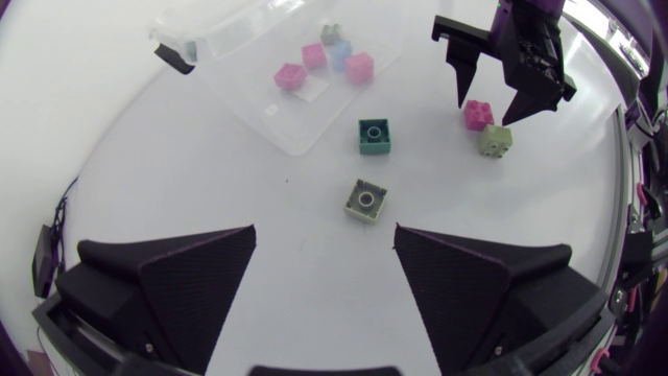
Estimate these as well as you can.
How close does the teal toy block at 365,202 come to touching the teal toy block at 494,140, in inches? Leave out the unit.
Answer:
4.7
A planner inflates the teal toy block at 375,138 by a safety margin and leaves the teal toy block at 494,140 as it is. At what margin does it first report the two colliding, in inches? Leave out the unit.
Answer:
4.1
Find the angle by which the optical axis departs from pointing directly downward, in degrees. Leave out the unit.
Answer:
23
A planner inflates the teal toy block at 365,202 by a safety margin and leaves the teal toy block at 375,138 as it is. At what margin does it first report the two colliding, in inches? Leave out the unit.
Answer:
1.4
